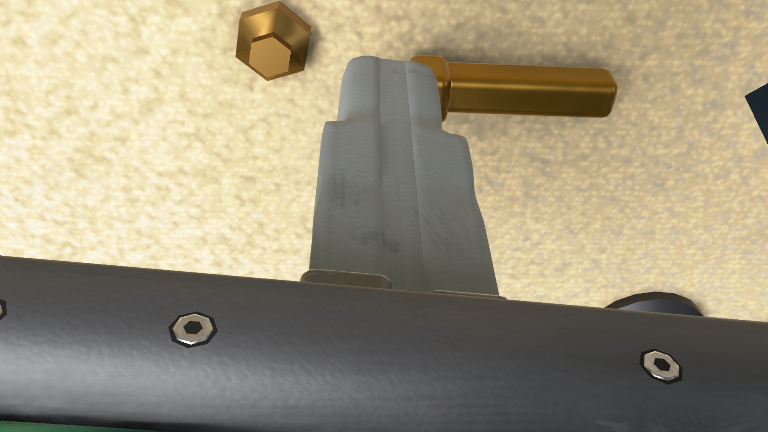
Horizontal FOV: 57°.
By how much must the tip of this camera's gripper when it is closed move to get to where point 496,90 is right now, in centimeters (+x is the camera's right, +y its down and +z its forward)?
(3.1, -0.7, 3.2)

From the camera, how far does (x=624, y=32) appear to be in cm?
19.7

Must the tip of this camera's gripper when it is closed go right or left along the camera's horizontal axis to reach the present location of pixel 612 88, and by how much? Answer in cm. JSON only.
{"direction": "right", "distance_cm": 6.3}

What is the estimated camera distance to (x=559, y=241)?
0.25 m

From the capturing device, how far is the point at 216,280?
7.8 cm

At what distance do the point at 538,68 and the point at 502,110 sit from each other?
0.02m

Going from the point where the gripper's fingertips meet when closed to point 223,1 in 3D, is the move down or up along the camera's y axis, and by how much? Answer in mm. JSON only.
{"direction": "up", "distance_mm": 30}

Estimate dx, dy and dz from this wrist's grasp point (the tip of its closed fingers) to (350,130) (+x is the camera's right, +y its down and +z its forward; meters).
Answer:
(-0.006, 0.012, -0.033)

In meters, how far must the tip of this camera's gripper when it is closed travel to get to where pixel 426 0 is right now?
0.04

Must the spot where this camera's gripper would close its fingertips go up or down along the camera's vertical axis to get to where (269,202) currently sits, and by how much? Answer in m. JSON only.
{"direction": "down", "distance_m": 0.023}

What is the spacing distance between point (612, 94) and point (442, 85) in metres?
0.05

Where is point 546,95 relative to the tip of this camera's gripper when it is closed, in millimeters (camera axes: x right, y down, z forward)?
(45, -6, 33)

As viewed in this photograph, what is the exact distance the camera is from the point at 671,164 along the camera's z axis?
22.6cm

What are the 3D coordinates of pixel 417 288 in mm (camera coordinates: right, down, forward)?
(5, 10, 100)

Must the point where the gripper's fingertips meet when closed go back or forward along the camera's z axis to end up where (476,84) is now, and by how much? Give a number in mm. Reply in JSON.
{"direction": "forward", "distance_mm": 31}

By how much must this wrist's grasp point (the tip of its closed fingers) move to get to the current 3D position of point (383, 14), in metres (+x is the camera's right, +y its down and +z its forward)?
(0.000, -0.028, 0.030)

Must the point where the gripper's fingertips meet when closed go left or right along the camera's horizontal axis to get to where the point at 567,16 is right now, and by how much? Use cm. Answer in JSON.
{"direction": "right", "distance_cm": 5.0}

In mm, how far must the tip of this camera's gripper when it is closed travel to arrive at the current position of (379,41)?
41

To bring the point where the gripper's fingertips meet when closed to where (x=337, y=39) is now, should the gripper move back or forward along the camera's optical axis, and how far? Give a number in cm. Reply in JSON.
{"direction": "forward", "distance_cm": 3.4}

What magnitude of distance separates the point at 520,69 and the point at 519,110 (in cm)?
1.1
